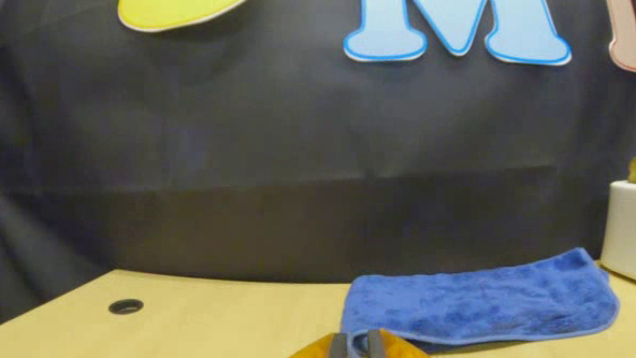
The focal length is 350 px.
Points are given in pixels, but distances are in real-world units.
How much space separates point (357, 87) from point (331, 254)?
0.287 meters

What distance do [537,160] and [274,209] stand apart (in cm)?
41.6

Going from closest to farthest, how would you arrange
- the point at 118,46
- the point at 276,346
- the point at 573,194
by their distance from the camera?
1. the point at 276,346
2. the point at 573,194
3. the point at 118,46

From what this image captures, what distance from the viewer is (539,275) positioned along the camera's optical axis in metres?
0.371

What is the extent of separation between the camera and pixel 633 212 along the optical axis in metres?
0.334

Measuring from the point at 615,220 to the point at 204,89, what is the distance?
2.282 feet

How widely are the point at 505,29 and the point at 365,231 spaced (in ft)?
1.412

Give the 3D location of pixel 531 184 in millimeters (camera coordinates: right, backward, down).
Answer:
(326, -449, 8)

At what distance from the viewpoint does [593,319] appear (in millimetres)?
253

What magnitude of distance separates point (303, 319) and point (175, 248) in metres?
0.270

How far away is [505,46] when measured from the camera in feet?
1.431

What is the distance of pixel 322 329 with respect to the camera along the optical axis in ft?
1.259

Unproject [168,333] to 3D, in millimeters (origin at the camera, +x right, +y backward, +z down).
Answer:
(-196, -362, 219)

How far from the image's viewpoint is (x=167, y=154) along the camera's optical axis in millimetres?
516

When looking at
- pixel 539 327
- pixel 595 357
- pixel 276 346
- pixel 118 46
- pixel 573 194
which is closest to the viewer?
pixel 595 357

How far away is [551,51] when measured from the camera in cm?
42.3

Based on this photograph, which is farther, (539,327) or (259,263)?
(259,263)

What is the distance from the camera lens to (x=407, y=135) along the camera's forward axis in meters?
0.472

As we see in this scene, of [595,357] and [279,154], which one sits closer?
[595,357]

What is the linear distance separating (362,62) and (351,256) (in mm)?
333

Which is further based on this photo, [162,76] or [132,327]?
[162,76]

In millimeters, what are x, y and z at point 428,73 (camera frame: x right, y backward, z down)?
(161, -464, -179)

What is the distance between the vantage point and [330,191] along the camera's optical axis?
49.3 cm
